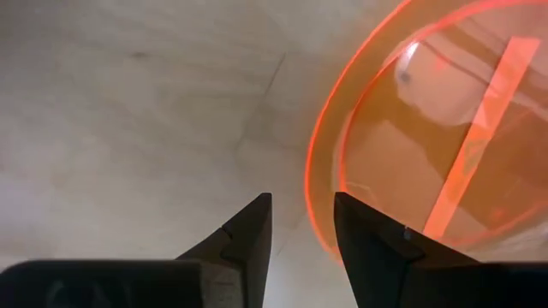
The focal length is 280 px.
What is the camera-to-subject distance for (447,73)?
0.354 feet

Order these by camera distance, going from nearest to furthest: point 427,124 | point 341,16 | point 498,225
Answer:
point 341,16
point 427,124
point 498,225

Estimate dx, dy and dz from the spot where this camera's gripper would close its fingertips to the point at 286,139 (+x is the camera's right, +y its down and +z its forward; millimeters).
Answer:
(-6, -26, 8)

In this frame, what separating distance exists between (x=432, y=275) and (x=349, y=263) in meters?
0.042

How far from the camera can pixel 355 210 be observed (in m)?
0.087

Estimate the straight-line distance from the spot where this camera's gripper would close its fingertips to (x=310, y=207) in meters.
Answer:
0.028

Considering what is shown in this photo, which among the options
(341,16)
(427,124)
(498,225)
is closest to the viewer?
(341,16)

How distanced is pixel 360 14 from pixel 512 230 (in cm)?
14.6

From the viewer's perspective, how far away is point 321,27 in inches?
3.84

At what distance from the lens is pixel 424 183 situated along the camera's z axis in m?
0.133

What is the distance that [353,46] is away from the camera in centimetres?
10.1

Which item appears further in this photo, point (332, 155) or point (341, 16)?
point (332, 155)

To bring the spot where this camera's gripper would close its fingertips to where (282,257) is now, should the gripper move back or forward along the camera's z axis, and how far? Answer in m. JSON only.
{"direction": "forward", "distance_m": 0.040}

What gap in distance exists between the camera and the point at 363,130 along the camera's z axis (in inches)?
4.63

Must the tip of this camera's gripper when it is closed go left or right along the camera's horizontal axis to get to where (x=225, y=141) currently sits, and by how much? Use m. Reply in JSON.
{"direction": "left", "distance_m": 0.031}

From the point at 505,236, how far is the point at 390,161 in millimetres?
91

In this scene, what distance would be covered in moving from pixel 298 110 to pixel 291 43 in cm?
2.6

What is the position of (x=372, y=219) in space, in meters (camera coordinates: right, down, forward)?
(0.028, 0.018, 0.080)

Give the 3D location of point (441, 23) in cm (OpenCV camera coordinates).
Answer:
(6.0, -4.8, 9.9)

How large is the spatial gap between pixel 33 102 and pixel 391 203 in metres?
0.159

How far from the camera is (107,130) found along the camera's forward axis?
0.362ft

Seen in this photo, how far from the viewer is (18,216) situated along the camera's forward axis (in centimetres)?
12.6

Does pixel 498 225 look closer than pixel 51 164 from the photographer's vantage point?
No

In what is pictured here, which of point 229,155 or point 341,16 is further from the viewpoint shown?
point 229,155

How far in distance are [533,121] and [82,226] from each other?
210mm

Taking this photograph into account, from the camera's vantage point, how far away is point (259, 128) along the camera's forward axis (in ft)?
0.374

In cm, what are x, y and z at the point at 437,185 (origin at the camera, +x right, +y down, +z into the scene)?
(7.8, 1.4, 13.3)
